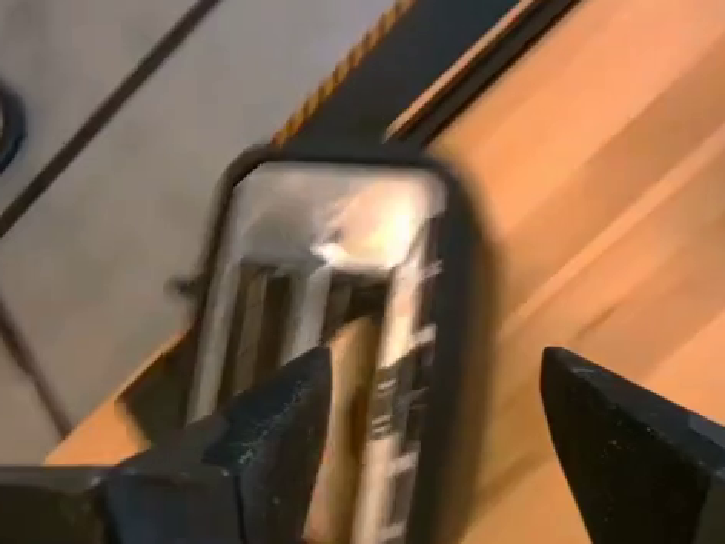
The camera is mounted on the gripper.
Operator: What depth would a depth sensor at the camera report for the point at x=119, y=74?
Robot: around 5.8 ft
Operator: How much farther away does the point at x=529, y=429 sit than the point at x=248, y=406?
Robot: around 0.9 ft
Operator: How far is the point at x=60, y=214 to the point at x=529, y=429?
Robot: around 6.0 ft
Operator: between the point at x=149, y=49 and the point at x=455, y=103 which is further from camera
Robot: the point at x=149, y=49
